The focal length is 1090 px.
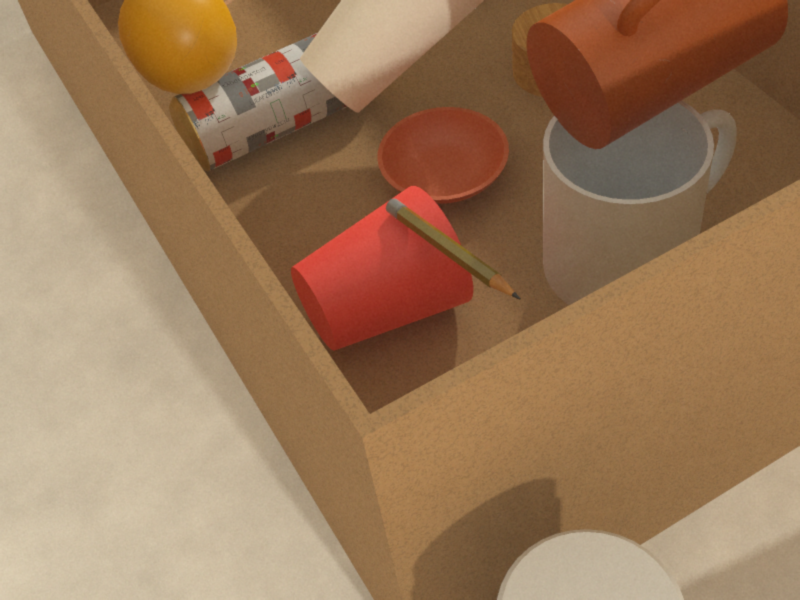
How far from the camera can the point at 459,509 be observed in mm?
408

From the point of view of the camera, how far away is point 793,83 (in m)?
0.696

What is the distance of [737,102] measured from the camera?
0.722m

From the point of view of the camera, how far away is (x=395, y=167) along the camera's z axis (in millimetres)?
704

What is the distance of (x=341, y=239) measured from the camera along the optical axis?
1.958 feet

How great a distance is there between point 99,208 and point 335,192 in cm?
15.9

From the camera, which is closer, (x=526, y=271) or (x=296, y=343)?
(x=296, y=343)

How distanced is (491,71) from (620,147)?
0.165 meters

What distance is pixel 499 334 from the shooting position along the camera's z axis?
62.5 cm

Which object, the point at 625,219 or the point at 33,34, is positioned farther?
the point at 33,34

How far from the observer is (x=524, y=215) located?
0.680 m

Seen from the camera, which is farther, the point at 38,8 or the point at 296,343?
the point at 38,8

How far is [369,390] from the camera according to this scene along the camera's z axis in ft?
2.002

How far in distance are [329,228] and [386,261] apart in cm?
11.6

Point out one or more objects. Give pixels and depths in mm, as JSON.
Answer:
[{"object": "bowl", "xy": [444, 153], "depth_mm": 715}, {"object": "can", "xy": [252, 107], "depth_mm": 703}]

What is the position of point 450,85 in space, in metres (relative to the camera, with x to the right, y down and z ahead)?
(0.035, -0.150, 0.762)

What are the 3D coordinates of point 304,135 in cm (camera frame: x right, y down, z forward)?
(-6.5, -11.3, 74.5)

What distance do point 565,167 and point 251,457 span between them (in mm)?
242
